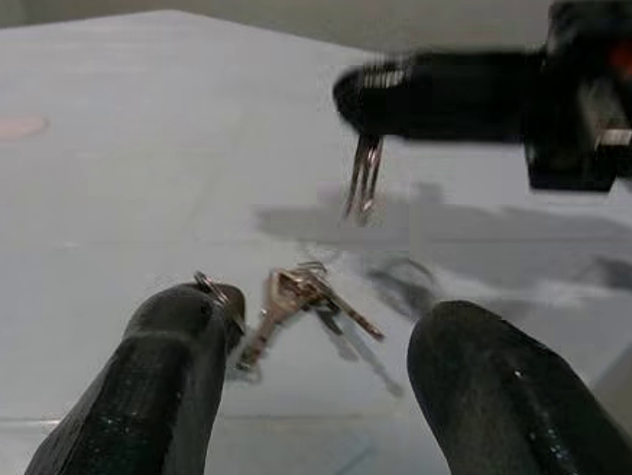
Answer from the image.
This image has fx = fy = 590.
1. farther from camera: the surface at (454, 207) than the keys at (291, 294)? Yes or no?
Yes.
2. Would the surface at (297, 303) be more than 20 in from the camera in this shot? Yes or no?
No.
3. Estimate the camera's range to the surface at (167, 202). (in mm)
325 mm.
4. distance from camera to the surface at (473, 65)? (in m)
0.208 m.
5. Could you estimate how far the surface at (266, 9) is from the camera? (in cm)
94.9 cm.
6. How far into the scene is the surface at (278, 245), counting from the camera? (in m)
0.286 m.
